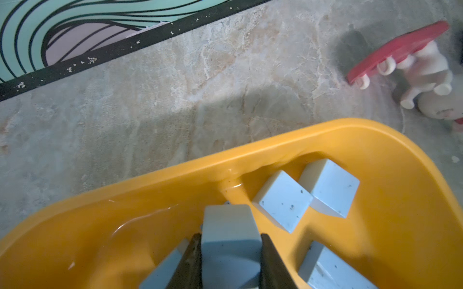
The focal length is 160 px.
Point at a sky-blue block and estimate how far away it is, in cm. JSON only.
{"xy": [229, 222], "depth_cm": 9.3}
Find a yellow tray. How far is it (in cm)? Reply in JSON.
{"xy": [175, 180], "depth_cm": 8.9}
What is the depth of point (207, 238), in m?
0.08
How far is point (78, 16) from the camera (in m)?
0.17
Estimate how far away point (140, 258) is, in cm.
12.8
